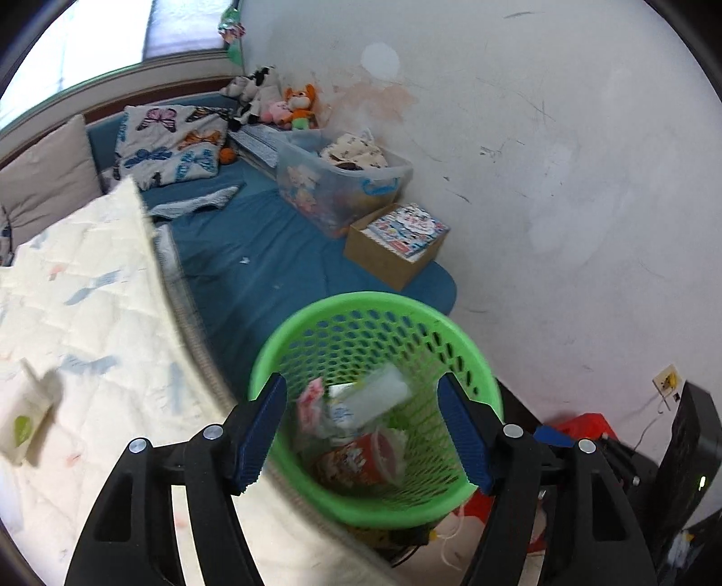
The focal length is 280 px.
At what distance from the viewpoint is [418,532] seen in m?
0.28

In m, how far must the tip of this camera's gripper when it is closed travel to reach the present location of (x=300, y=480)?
0.13

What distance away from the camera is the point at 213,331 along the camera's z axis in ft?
1.85

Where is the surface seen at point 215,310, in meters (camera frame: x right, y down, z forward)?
(-0.345, 0.009, 0.601)

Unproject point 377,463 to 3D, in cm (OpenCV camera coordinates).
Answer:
(2.2, 20.2, 31.8)

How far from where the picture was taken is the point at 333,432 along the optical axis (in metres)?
0.38

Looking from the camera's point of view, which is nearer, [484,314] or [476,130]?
[476,130]

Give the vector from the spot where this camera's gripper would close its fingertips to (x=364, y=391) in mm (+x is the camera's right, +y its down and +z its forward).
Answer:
(6, 90, 265)

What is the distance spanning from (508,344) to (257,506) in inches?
35.42

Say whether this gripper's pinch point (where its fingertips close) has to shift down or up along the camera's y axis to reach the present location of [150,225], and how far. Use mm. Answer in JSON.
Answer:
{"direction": "up", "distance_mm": 146}

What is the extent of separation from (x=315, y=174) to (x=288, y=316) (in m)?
0.44

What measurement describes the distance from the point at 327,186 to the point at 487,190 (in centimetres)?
46.5

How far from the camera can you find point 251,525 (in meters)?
0.13

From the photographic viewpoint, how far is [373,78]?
759mm

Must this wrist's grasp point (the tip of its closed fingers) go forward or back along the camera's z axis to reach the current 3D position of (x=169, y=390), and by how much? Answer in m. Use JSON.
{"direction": "forward", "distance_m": 0.047}

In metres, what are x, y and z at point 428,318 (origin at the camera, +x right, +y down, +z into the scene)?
(0.088, 0.016, 0.353)

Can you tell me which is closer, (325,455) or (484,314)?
(325,455)

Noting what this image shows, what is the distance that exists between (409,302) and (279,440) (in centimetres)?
22.7

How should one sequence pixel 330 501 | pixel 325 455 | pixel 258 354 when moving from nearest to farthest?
pixel 330 501
pixel 325 455
pixel 258 354

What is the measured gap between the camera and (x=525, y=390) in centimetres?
84.3

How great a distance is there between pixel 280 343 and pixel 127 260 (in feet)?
0.73

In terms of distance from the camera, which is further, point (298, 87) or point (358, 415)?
point (298, 87)

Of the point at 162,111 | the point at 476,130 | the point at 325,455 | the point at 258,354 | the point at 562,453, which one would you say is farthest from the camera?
the point at 162,111

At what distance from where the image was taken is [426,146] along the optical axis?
0.77m

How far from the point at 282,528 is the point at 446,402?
0.15 m

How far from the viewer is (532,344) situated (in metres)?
0.77

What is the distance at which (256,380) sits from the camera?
0.24 metres
